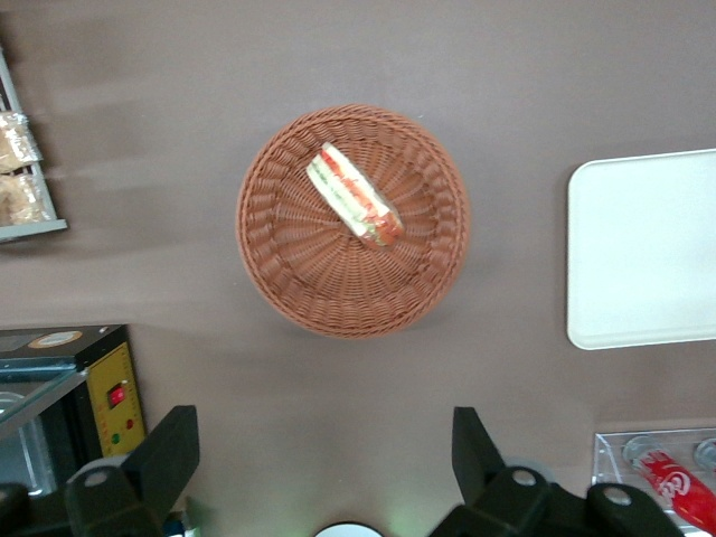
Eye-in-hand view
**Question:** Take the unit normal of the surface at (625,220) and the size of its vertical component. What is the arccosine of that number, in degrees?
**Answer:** 0 degrees

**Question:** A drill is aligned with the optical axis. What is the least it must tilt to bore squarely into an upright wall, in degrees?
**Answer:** 78 degrees

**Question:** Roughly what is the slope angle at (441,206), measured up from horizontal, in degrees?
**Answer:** 59 degrees

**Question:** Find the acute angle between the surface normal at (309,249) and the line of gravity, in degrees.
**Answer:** 2 degrees

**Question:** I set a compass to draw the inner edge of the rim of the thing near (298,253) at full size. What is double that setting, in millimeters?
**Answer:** 275 mm

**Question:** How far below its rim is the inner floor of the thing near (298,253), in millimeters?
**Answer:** 45 mm

